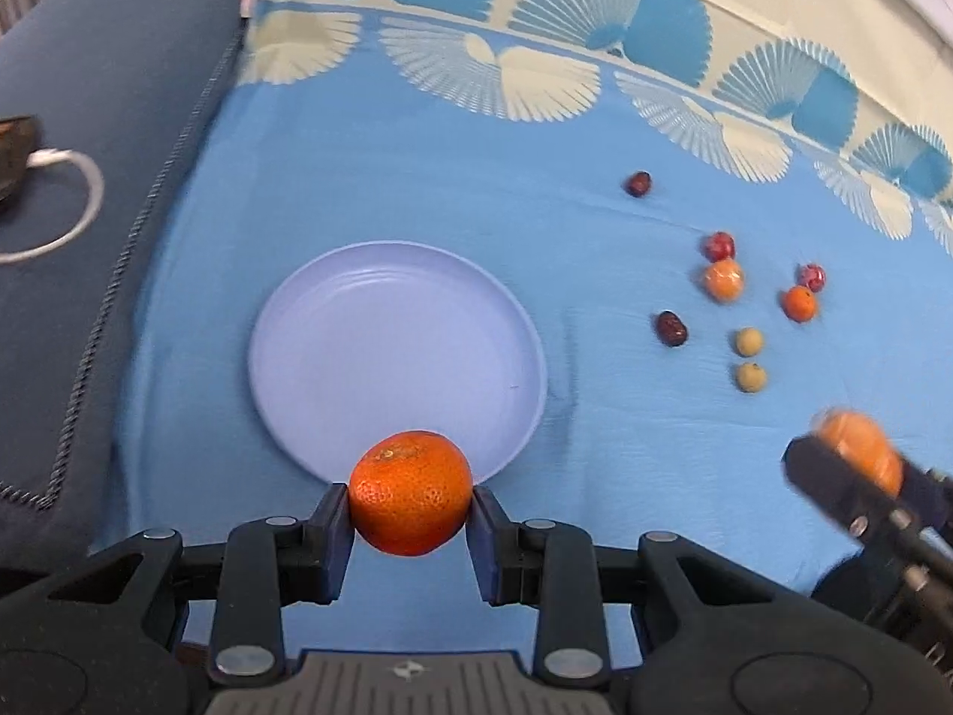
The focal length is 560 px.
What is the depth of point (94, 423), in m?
0.302
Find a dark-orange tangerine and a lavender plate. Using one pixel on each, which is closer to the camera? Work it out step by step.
Dark-orange tangerine: at (410, 494), depth ≈ 13.0 cm
Lavender plate: at (353, 342), depth ≈ 38.9 cm
Depths: 13.0 < 38.9
Closer to the camera: dark-orange tangerine
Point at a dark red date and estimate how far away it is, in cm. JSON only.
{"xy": [671, 327], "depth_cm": 42.5}
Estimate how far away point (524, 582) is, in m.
0.098
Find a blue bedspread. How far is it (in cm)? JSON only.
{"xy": [429, 177], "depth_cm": 49.1}
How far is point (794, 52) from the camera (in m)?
0.542
